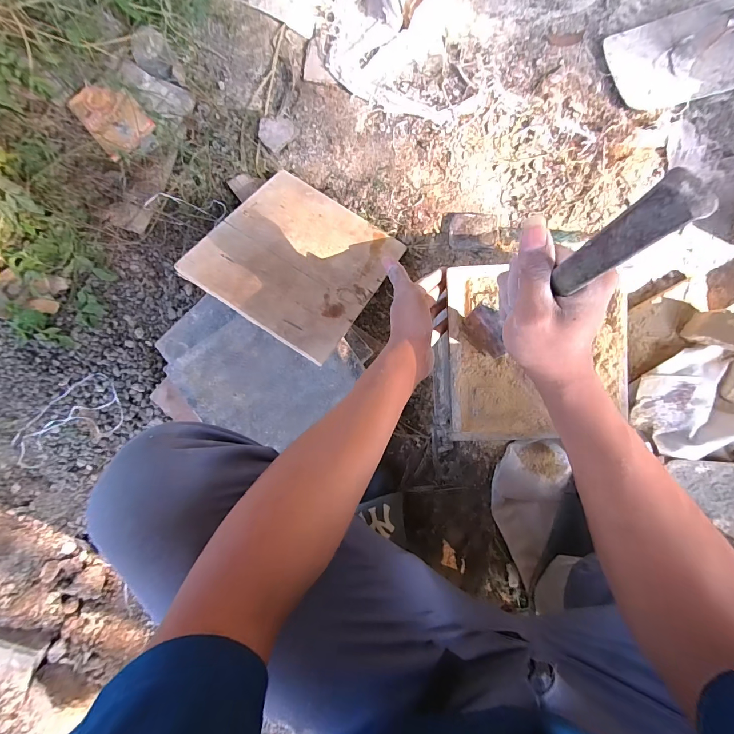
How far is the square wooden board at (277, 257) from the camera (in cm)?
52.2
